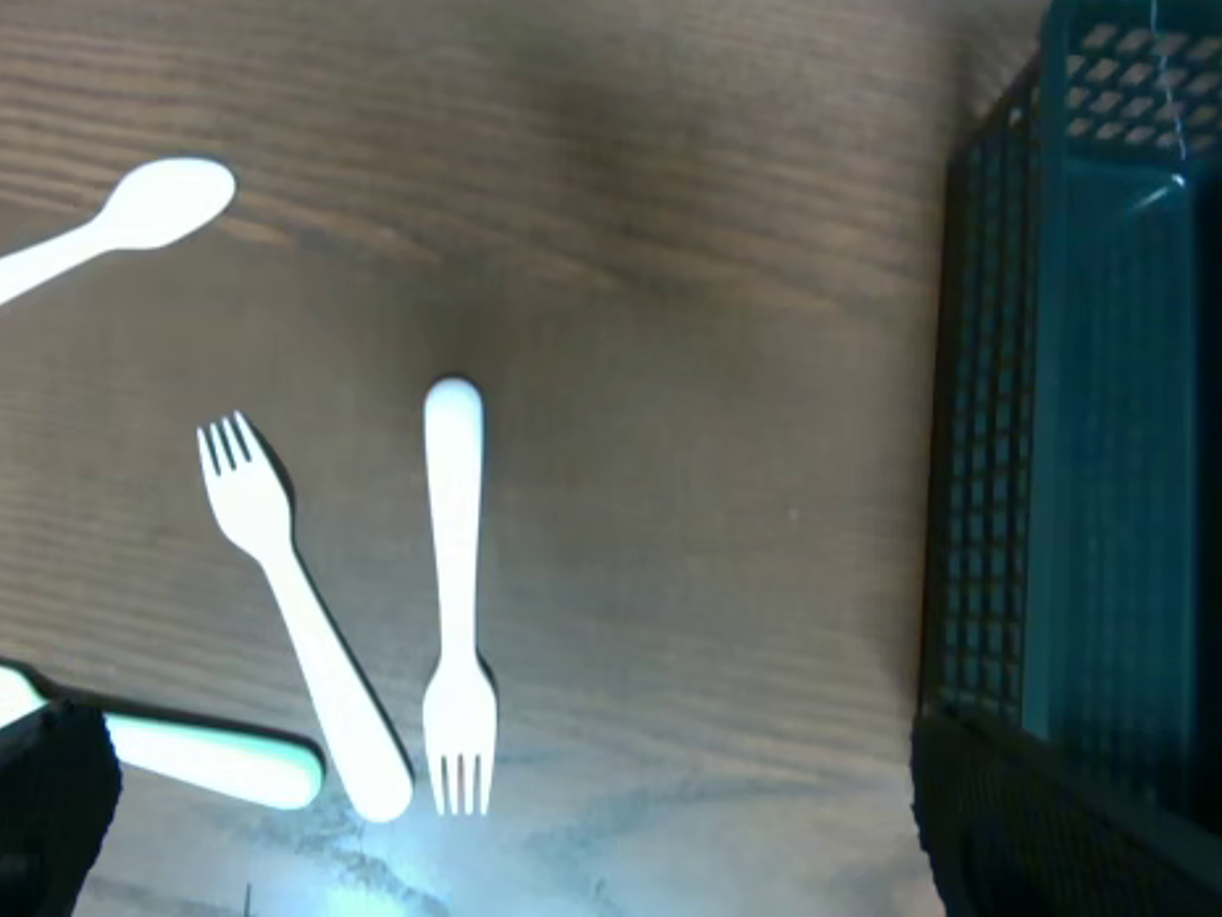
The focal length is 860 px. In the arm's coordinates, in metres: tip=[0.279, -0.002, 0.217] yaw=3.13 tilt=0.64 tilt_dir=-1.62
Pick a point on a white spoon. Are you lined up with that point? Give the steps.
White spoon: pixel (174, 193)
Going straight down, the gripper lands at: (477, 645)
Gap right in the picture ≈ -0.124 m
Gap up in the picture ≈ 0.176 m
Picture right, in the arm's axes = (cos(yaw), sin(yaw)) = (cos(3.13), sin(3.13)) = (-1.000, 0.012)
Picture up, in the arm's axes = (-sin(yaw), cos(yaw)) = (-0.012, -1.000)
Move = gap right × picture right + gap up × picture up = -0.124 × (-1.000, 0.012) + 0.176 × (-0.012, -1.000) = (0.122, -0.177) m
New position = tip + move = (0.279, -0.002) + (0.122, -0.177) = (0.401, -0.179) m
Distance to move = √(0.122² + (-0.177)²) = 0.215 m
Lined up (within 0.02 m)? 0.215 ≥ 0.02, so no
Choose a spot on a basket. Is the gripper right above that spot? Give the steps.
Basket: pixel (1133, 500)
Going straight down, the gripper lands at: (477, 645)
Gap right in the picture ≈ 0.253 m
Gap up in the picture ≈ 0.056 m
Picture right, in the arm's axes = (cos(yaw), sin(yaw)) = (cos(3.13), sin(3.13)) = (-1.000, 0.012)
Picture up, in the arm's axes = (-sin(yaw), cos(yaw)) = (-0.012, -1.000)
Move = gap right × picture right + gap up × picture up = 0.253 × (-1.000, 0.012) + 0.056 × (-0.012, -1.000) = (-0.254, -0.053) m
New position = tip + move = (0.279, -0.002) + (-0.254, -0.053) = (0.025, -0.055) m
Distance to move = √((-0.254)² + (-0.053)²) = 0.259 m
Lined up (within 0.02 m)? 0.259 ≥ 0.02, so no
